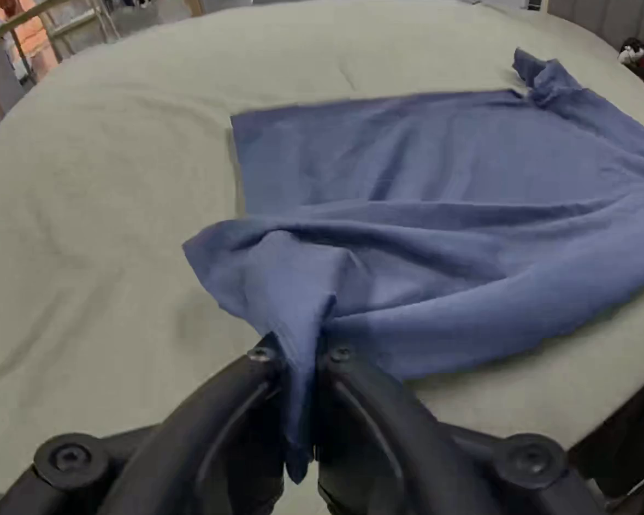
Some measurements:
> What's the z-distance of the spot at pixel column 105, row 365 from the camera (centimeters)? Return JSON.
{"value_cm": 18.0}
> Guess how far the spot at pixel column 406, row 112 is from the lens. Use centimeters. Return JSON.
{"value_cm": 32.0}
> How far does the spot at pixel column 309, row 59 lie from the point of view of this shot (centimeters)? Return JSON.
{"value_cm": 44.3}
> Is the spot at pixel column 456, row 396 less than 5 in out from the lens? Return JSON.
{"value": false}
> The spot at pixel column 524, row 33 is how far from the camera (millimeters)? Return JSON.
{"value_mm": 583}
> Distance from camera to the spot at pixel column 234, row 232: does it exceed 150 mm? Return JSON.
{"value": true}
